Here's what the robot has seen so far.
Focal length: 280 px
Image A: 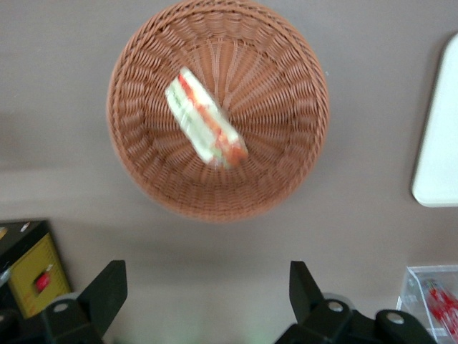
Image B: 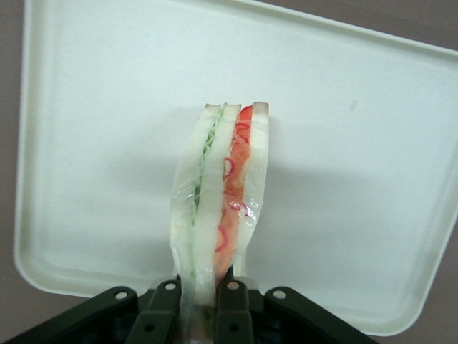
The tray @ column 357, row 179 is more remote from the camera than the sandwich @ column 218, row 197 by one hundred fourteen millimetres.
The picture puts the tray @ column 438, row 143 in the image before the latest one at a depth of four hundred thirty-one millimetres.
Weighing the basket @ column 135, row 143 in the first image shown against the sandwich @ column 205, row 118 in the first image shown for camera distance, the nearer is the sandwich.
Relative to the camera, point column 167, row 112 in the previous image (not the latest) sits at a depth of four hundred two millimetres.
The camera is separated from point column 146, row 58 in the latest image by two hundred seventeen millimetres.
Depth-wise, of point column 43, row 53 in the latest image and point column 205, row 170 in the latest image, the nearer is point column 205, row 170 in the latest image.
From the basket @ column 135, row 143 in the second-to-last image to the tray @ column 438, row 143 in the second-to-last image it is four hundred sixty-three millimetres.
